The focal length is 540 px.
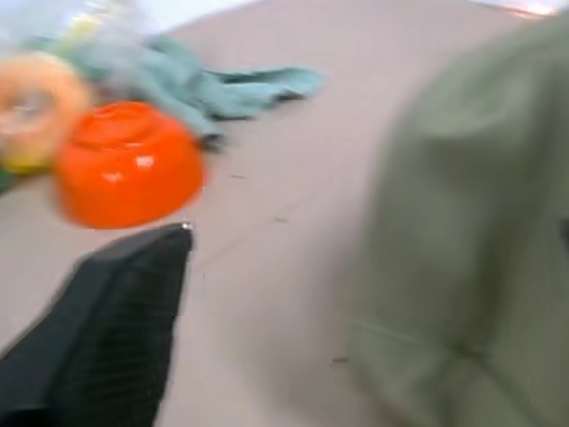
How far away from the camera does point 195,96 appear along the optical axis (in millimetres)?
459

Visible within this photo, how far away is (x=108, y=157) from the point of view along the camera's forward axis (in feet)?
1.19

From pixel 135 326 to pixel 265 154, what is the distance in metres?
0.35

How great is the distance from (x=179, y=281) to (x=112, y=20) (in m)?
0.39

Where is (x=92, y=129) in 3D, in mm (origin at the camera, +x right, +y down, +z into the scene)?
(-130, -58, 375)

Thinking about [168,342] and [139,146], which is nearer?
[168,342]

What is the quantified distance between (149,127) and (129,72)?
0.305 ft

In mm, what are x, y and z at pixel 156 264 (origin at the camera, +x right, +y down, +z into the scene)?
(-20, 8, 86)

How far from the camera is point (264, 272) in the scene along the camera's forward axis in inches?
12.38

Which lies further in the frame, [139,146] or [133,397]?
[139,146]

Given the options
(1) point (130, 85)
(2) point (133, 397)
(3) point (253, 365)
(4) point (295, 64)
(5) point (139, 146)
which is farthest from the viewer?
(4) point (295, 64)

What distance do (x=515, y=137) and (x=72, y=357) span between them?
0.11 m

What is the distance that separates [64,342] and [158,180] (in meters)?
0.31

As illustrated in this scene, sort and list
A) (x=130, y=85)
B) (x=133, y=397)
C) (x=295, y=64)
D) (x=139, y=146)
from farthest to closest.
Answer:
(x=295, y=64) > (x=130, y=85) > (x=139, y=146) > (x=133, y=397)

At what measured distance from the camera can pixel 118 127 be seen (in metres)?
0.38

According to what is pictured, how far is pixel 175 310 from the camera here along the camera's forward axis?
0.312 ft

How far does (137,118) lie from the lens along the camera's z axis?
0.39 meters

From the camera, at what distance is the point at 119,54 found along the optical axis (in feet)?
1.45

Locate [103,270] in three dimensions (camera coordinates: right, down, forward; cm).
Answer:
(-2.5, 0.8, 7.7)

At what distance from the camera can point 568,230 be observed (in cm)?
9.8

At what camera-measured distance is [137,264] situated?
7.9 cm

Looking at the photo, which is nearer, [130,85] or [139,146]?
[139,146]

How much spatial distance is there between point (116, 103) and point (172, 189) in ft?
0.28
